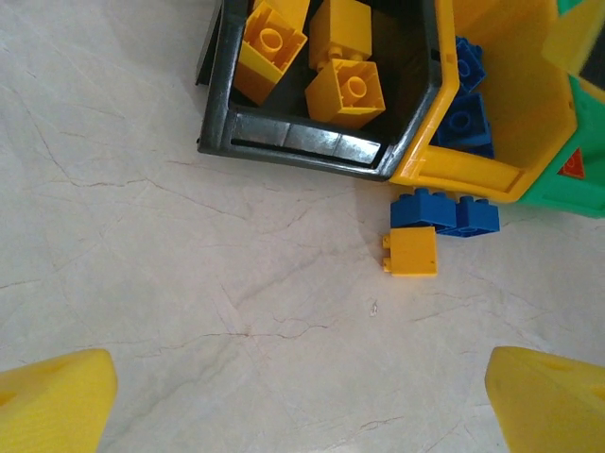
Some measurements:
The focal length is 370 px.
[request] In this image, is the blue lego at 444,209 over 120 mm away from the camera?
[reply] yes
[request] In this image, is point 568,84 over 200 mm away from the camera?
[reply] yes
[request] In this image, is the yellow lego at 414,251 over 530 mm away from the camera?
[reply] no
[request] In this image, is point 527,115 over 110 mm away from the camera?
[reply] yes
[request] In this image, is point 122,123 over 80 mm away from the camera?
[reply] yes
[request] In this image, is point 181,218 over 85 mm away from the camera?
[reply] yes
